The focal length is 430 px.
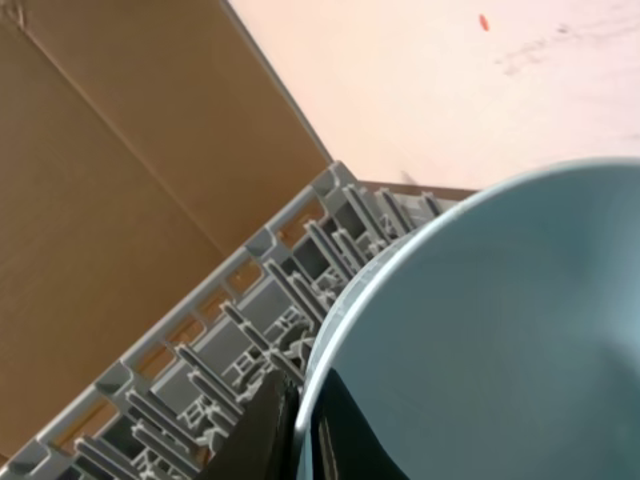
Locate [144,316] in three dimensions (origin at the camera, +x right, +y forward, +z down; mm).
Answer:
(-238, 574, 104)

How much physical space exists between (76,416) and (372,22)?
44.9cm

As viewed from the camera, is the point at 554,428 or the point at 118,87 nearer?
the point at 554,428

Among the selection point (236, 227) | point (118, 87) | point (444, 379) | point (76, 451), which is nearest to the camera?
point (444, 379)

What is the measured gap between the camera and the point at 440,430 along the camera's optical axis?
0.427 ft

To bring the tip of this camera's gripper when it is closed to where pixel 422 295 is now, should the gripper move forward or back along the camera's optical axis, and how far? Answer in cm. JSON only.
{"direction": "forward", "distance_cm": 2.5}

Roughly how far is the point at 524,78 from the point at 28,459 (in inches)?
20.13

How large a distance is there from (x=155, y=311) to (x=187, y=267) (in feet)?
0.242

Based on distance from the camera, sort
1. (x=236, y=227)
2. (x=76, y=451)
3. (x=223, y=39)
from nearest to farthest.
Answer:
(x=76, y=451)
(x=223, y=39)
(x=236, y=227)

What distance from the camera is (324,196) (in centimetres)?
46.0

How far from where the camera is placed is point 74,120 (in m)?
0.488

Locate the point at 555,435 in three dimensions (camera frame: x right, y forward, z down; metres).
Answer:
(0.073, 0.138, 0.061)

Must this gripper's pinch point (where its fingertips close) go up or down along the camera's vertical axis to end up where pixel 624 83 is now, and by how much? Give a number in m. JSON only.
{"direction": "up", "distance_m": 0.131}

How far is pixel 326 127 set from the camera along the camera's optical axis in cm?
60.2

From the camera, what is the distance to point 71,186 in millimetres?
501

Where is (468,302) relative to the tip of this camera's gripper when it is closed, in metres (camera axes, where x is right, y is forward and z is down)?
(0.048, 0.031, -0.016)

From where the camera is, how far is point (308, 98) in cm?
58.0

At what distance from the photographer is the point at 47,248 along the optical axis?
0.502 meters

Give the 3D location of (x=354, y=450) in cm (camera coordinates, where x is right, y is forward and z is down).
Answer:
(0.5, 6.3, 3.1)

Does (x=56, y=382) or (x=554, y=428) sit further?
(x=56, y=382)

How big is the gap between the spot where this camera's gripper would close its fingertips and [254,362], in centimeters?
32.8

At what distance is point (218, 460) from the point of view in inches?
2.34

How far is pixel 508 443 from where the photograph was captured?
0.447 ft

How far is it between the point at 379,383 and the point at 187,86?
514 mm

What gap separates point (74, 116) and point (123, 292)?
0.738 ft

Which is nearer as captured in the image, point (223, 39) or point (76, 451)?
point (76, 451)

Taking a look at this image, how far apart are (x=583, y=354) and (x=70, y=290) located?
0.553 meters
